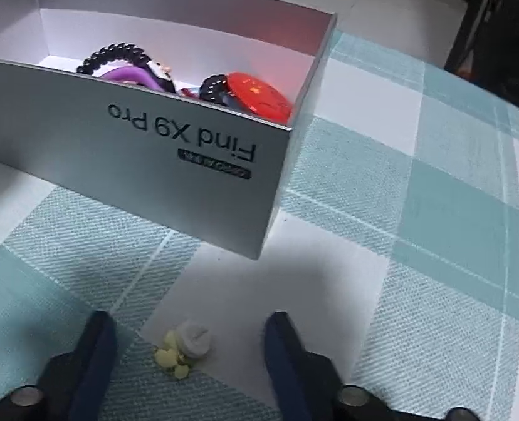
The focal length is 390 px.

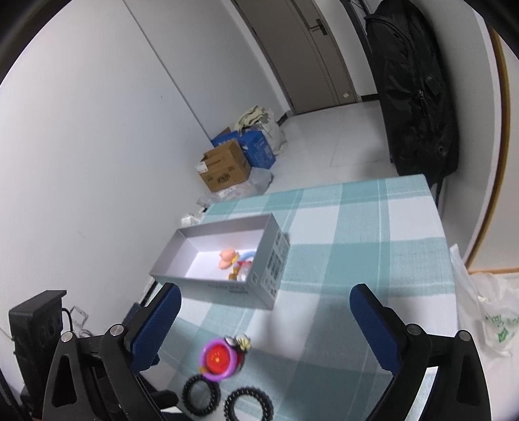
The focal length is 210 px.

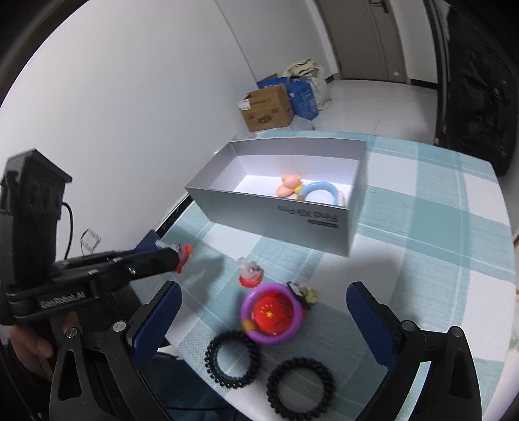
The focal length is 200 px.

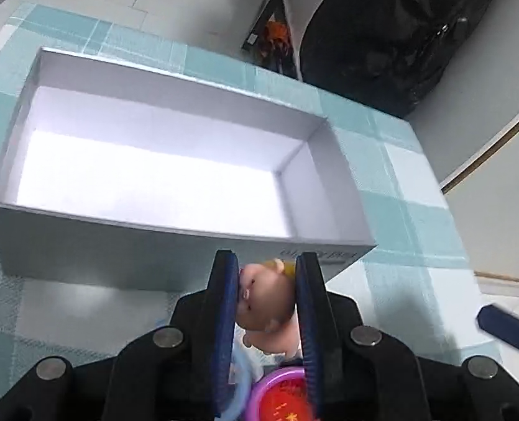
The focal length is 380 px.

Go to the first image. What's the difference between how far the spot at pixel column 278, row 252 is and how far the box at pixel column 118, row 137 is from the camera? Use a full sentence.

The spot at pixel column 278, row 252 is more remote from the camera than the box at pixel column 118, row 137 by 3.1 centimetres.

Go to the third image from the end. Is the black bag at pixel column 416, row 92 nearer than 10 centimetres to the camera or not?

no

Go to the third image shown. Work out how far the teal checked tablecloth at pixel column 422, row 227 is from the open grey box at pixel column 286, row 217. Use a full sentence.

Between the teal checked tablecloth at pixel column 422, row 227 and the open grey box at pixel column 286, row 217, the distance is 13.7 centimetres.

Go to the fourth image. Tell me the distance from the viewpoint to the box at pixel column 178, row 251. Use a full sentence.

In camera coordinates, the box at pixel column 178, row 251 has a depth of 15.7 centimetres.

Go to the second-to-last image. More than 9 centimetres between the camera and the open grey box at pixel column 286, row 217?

yes

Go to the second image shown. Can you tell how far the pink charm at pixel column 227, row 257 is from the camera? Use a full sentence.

The range from the camera to the pink charm at pixel column 227, row 257 is 29.3 centimetres.

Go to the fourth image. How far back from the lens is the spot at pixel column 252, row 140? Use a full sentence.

The estimated depth of the spot at pixel column 252, row 140 from the camera is 24.8 centimetres.

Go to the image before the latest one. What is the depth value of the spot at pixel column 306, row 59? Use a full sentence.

The spot at pixel column 306, row 59 appears at a camera distance of 102.1 centimetres.

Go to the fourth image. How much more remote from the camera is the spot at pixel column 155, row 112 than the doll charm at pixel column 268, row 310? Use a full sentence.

Depth-wise, the spot at pixel column 155, row 112 exceeds the doll charm at pixel column 268, row 310 by 9.6 centimetres.

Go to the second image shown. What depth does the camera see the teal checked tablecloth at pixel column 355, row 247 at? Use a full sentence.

The teal checked tablecloth at pixel column 355, row 247 appears at a camera distance of 22.6 centimetres.

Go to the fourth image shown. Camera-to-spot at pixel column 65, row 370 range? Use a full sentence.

Measured from the camera, the spot at pixel column 65, row 370 is 6.9 centimetres away.

